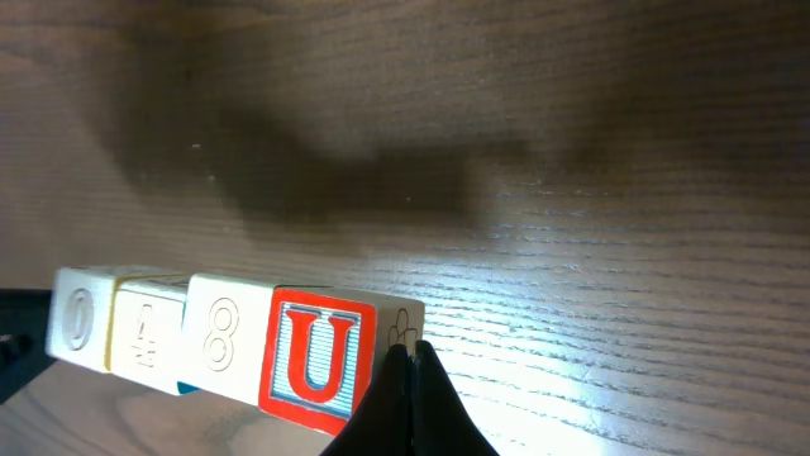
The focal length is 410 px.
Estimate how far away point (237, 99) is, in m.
0.192
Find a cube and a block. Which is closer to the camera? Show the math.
Cube: pixel (149, 298), depth ≈ 12.1 cm
Block: pixel (336, 327), depth ≈ 9.4 cm
Depths: 9.4 < 12.1
Closer to the camera: block
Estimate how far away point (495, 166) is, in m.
0.151
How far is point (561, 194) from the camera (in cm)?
14.3
